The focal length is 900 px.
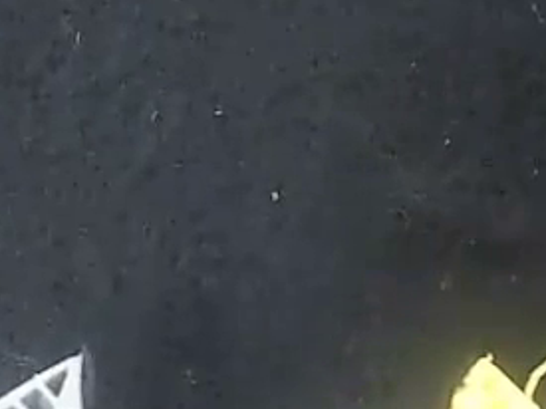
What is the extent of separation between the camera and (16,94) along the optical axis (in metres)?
0.15

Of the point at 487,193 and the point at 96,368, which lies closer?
the point at 96,368

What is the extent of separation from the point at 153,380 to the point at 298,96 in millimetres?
55

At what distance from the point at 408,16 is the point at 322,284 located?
0.05 meters

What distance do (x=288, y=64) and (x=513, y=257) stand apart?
0.05 m

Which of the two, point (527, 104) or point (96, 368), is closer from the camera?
point (96, 368)

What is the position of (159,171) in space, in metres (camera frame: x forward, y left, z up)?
(0.152, 0.019, 0.006)

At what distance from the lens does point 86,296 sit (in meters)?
0.14

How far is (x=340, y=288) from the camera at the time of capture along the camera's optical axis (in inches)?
6.16

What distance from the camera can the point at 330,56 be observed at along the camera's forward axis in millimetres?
164

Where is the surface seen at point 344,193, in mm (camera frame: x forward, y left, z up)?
(160, -12, 2)

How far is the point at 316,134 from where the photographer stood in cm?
16.0

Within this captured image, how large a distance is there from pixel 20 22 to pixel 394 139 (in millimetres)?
68

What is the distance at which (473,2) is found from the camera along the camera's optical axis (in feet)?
0.57

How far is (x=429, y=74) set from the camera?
0.551ft

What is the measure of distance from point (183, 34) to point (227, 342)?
5.4cm

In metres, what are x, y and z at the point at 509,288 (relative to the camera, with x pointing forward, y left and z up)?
(0.164, -0.041, -0.015)

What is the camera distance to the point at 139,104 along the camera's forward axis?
153mm

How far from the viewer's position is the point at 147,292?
0.15 meters
